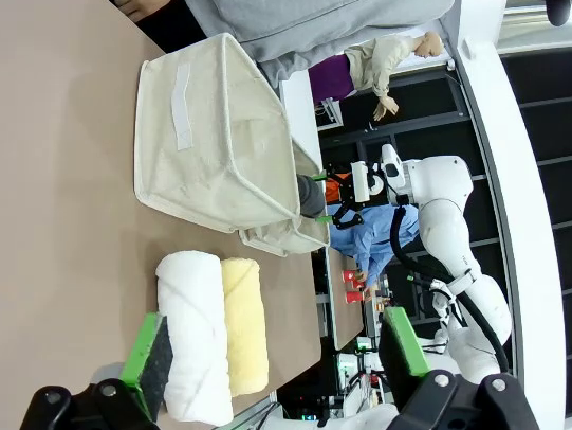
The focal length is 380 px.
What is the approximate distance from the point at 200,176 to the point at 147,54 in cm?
24.0

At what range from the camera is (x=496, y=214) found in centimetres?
369.8

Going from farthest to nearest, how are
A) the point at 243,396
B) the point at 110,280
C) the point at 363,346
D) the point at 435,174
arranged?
the point at 363,346, the point at 435,174, the point at 243,396, the point at 110,280

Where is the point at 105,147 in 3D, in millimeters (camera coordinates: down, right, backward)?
(-79, -210, -409)

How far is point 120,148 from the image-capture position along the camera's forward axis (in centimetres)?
43.6

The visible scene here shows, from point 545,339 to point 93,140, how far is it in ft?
13.157

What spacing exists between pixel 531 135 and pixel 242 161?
397.3 centimetres

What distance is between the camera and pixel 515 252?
10.899ft

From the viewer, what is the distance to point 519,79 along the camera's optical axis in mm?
3633

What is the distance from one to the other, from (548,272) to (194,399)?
3.878 metres

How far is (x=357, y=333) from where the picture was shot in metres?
2.653

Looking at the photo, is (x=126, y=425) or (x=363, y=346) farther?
(x=363, y=346)

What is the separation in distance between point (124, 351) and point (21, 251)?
0.542 ft

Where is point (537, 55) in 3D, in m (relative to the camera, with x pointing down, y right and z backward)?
(-1.870, 3.005, -3.590)

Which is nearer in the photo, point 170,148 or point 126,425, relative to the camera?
point 126,425

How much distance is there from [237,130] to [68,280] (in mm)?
448

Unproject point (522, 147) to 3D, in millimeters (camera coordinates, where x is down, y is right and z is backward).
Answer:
(-702, 2510, -3488)

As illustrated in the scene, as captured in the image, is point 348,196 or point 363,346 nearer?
point 348,196

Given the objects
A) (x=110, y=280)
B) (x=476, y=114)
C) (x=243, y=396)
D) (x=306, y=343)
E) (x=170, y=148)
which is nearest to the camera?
(x=110, y=280)

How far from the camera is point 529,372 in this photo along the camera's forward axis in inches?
117.52

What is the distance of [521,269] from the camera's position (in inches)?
128.49

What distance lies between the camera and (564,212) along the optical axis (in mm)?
3225

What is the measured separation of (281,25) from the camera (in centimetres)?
67.7
